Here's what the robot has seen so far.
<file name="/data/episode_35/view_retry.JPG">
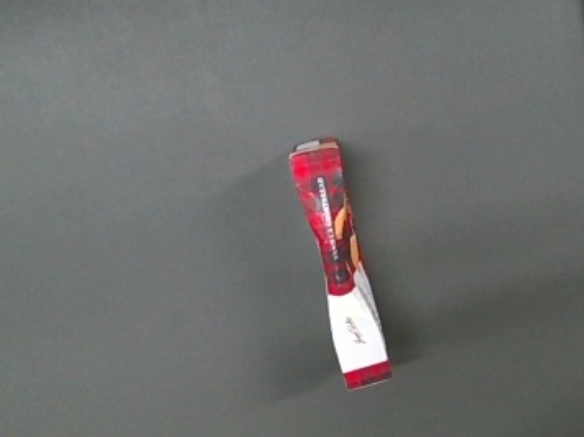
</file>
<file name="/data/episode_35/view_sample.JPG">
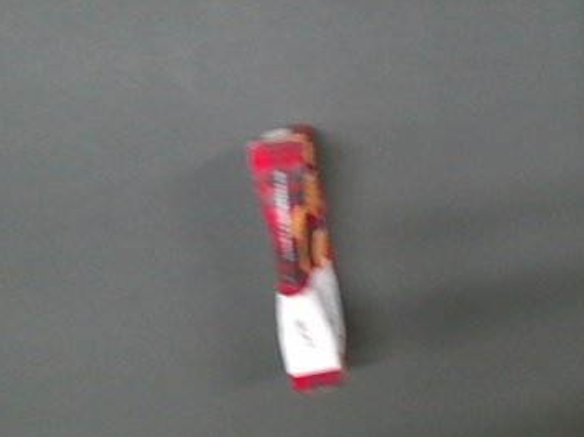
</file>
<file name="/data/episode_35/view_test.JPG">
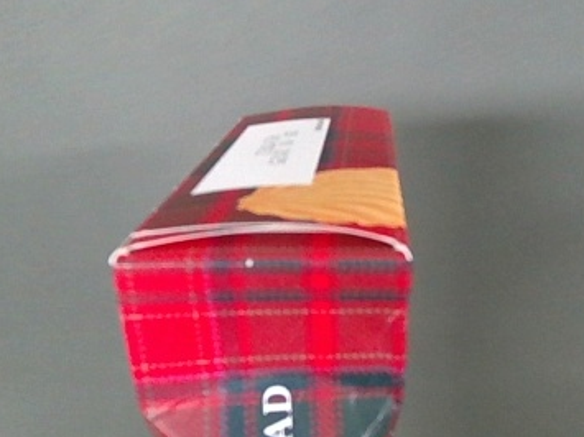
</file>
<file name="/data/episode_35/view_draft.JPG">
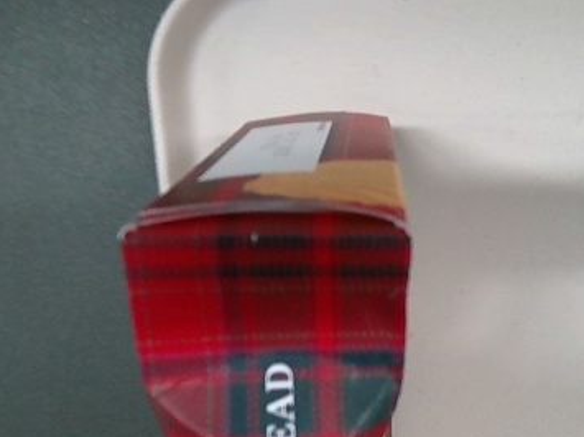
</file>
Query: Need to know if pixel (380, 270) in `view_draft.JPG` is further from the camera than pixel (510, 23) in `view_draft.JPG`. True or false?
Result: false
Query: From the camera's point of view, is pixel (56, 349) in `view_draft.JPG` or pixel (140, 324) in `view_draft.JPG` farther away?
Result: Probably pixel (56, 349) in `view_draft.JPG`.
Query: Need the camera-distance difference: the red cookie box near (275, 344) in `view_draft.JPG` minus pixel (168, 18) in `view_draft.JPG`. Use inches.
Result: Around -3.6 in, I think.
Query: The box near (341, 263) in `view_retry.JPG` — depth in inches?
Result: 20.7 in.
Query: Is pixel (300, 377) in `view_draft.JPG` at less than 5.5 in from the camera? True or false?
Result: true
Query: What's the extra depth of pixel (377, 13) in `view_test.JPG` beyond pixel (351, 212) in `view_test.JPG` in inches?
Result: 7.5 in, approximately.
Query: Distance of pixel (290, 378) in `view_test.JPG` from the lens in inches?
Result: Close to 4.0 in.
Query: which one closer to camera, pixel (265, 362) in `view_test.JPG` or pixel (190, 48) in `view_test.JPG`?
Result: Pretty sure it's pixel (265, 362) in `view_test.JPG`.
